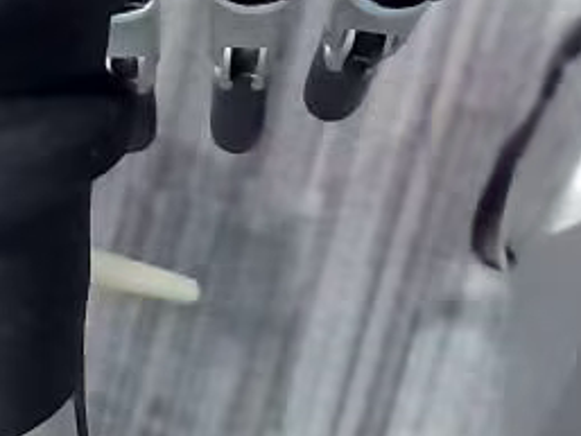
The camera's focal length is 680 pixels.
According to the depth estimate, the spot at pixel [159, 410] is 63.2 cm from the camera.
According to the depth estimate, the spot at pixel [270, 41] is 18.4 cm from the camera.
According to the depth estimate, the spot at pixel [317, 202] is 61.5 cm from the camera.
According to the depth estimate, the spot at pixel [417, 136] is 60.0 cm from the camera.
